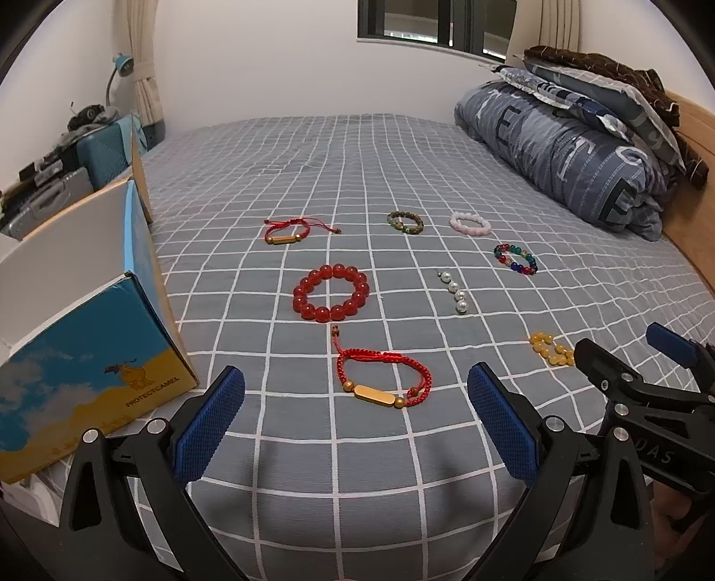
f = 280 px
The point at column 416, row 69 sits 898 millimetres from the camera.
The point at column 325, row 183 sits 535 millimetres from the camera.
The point at column 196, row 83 sits 843 millimetres from the camera.
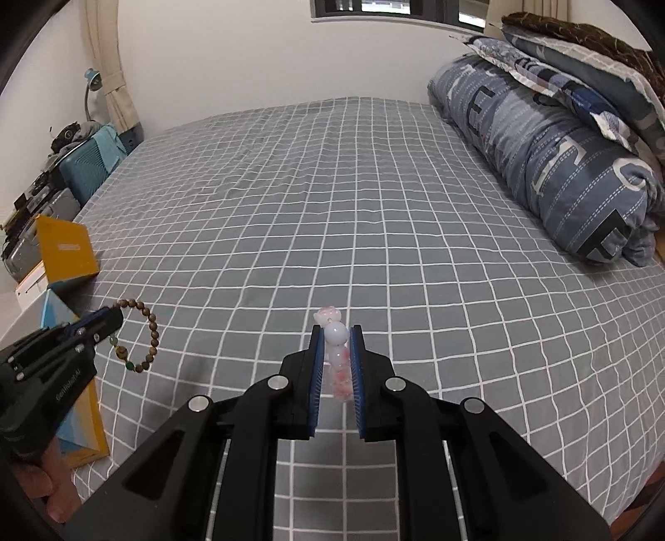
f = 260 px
The point at column 495, row 90 sits 447 millimetres from the camera.
The point at column 417, row 167 sits 588 millimetres from the camera.
The point at column 235, row 345 sits 279 millimetres from the camera.
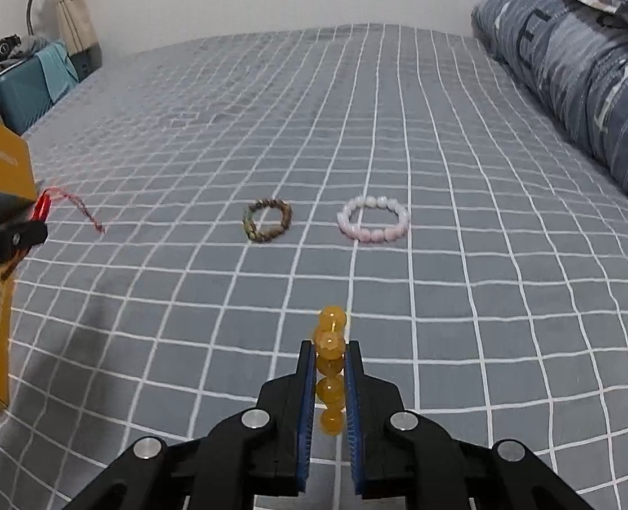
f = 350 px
The point at column 165, row 385 sits 225 millimetres from the camera.
The point at column 565, row 309 sits 234 millimetres from the camera.
The point at column 397, row 312 sits 259 millimetres from the camera.
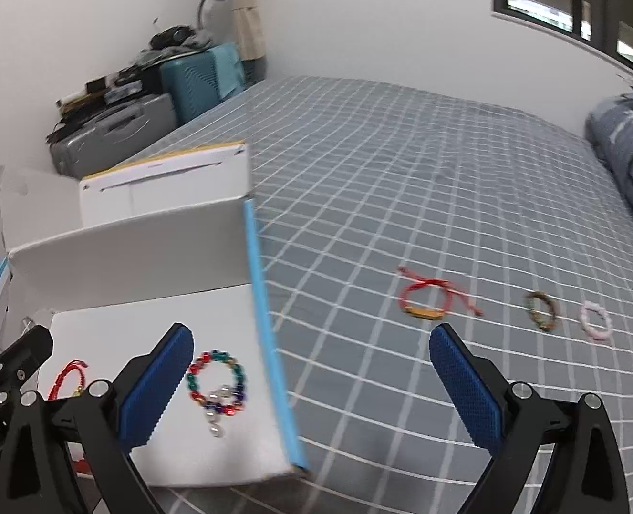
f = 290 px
The point at column 115, row 234 sits 250 millimetres from the camera.
The point at column 78, row 200 sits 414 millimetres from the camera.
The point at column 371, row 358 sits 273 millimetres from the camera.
